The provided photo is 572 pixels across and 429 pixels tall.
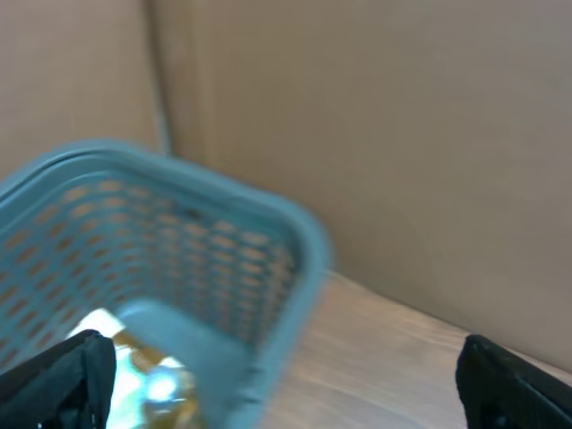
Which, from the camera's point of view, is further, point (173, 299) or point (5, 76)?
point (173, 299)

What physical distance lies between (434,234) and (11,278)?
1.614ft

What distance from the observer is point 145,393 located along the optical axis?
0.44 metres

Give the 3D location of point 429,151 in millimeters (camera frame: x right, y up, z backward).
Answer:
(167, 73, -453)

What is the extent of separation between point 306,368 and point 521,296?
30.7cm

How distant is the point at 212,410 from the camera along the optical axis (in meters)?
0.46

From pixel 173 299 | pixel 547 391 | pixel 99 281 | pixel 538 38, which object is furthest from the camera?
pixel 173 299

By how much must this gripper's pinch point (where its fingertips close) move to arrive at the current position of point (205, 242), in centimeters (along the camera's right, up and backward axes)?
(-8.6, 0.3, -32.6)

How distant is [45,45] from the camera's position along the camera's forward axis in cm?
43.6

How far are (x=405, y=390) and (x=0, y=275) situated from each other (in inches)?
19.70

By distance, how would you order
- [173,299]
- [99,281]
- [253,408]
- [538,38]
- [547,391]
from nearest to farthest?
[547,391] < [253,408] < [538,38] < [99,281] < [173,299]

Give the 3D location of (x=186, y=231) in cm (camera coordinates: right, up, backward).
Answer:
(-10.9, -1.9, -42.4)

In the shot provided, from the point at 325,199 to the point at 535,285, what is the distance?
0.30 meters

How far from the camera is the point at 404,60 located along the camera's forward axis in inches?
15.93

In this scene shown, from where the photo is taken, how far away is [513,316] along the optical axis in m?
0.55

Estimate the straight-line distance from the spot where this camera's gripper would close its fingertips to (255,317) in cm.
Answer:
37.9

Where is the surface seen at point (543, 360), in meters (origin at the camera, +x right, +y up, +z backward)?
(0.384, -0.218, -0.576)

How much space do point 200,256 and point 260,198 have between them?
125mm

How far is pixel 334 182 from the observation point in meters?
0.55

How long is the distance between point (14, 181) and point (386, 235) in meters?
0.45

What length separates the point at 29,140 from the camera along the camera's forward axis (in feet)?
1.52

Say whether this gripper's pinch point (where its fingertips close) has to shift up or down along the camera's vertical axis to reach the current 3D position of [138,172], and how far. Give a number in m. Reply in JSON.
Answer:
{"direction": "up", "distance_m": 0.077}

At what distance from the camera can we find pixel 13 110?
434mm

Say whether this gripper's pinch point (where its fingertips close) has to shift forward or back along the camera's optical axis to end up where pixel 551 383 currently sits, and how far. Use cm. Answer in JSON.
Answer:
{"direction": "back", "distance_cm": 2.6}

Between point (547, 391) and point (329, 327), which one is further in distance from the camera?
point (329, 327)

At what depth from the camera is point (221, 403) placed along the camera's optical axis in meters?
0.47

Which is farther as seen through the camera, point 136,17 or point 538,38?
point 136,17
